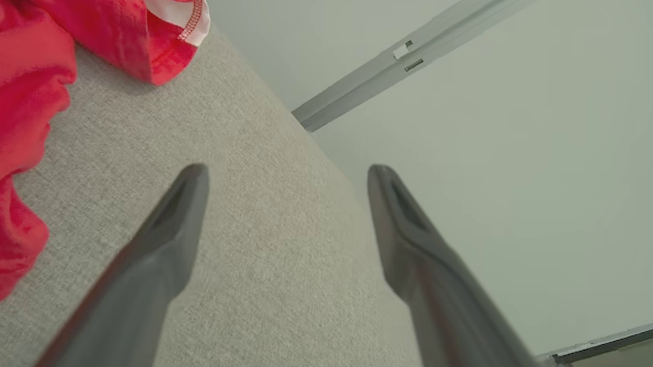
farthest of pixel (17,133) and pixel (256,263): Pixel (256,263).
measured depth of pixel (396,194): 9.9 cm.
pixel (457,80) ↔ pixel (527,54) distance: 10.8 cm.
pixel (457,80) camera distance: 67.9 cm.
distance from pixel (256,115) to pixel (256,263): 13.7 cm.
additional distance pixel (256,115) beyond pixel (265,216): 5.3 cm.
